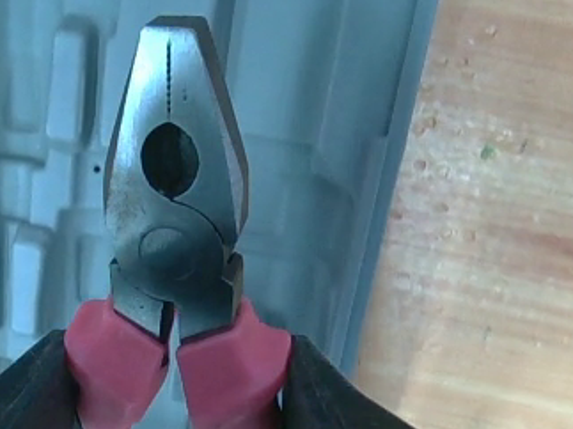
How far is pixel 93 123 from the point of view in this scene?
18.1cm

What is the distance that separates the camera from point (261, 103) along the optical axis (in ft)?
0.601

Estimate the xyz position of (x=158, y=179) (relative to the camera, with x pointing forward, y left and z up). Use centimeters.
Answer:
(11.3, 2.1, 0.6)

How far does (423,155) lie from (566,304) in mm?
61

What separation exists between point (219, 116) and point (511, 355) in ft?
0.463

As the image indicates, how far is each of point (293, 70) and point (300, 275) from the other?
0.058 meters

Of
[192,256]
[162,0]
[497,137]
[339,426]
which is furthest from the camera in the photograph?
[497,137]

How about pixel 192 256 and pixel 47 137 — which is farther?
pixel 47 137

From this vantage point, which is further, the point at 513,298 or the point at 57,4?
the point at 513,298

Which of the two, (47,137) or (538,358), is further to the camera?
(538,358)

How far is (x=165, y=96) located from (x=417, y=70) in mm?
78

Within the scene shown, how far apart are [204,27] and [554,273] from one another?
0.453ft

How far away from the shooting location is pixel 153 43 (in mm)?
103

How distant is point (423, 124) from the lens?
0.635ft

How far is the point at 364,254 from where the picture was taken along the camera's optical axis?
7.00 inches

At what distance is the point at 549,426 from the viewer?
216mm

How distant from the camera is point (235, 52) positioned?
0.179 m

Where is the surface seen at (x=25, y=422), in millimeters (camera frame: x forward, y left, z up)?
(94, 38, -30)

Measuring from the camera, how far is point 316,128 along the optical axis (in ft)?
0.578

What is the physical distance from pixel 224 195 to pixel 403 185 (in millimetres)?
96

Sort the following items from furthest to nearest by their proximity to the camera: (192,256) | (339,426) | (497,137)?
(497,137) → (192,256) → (339,426)

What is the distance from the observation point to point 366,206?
175 millimetres

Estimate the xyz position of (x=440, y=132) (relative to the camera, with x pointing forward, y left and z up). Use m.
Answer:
(0.194, -0.041, 0.022)
